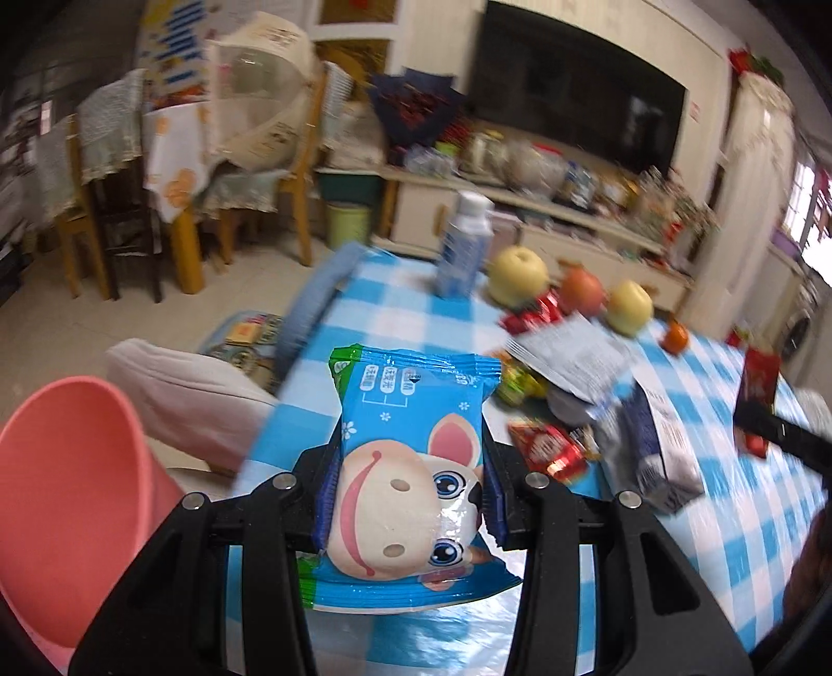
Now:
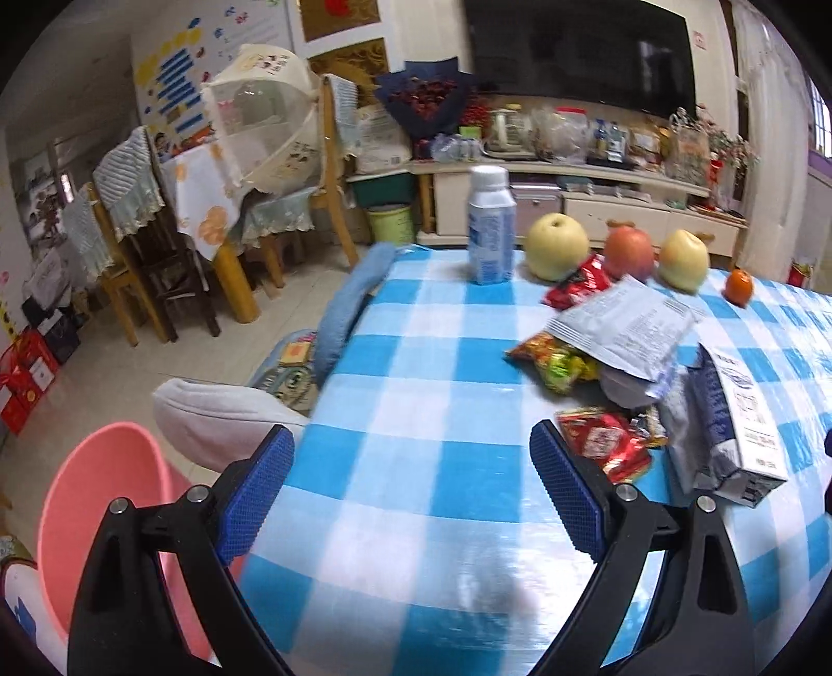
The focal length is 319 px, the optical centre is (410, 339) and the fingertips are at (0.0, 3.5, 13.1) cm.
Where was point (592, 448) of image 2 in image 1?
[539, 452]
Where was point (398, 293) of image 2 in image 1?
[365, 292]
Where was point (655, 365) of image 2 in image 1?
[596, 391]
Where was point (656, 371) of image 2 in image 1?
[596, 396]
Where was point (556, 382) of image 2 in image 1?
[509, 395]
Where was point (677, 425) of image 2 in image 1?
[610, 444]
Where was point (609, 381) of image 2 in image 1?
[556, 399]
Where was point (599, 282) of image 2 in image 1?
[552, 314]
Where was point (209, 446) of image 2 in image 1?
[167, 416]
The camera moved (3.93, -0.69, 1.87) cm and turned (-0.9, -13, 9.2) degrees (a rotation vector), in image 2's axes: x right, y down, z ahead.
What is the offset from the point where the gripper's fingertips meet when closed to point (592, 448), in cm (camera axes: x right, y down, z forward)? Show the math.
Same point in image 1: (539, 452)
Lens distortion: too large to triangulate
Estimated depth ≈ 16.8 cm
Right of the camera ≈ 11.3 cm
Down from the camera ≈ 6.8 cm
From the fingertips = (right, down, depth) - fingertips = (11.3, 6.8, 16.8) - (0.0, 3.5, 13.1) = (11.3, 3.3, 3.7) cm
Between the fingers? no
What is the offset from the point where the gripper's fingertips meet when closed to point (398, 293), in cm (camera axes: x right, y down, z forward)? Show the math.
Same point in image 1: (365, 292)
Lens distortion: small
With the camera's turn undone = (365, 292) rotated by (0.9, 13, -9.2) degrees = (430, 289)
Parallax in x = 430 - 398 = 32 px
Pixels from centre = 430 - 410 = 20 px
Depth = (focal length × move right - pixels from centre × move ahead) / parallax = (319 × 3.93 - 20 × 1.87) / 32 = (1253.67 - 37.4) / 32 = 1216.27 / 32 = 38.0 cm
Right of the camera ≈ -1.5 cm
Down from the camera ≈ -5.6 cm
From the fingertips = (right, down, depth) - fingertips = (-1.5, -5.6, 38.0) - (0.0, 3.5, 13.1) = (-1.5, -9.1, 24.9) cm
Between the fingers? no
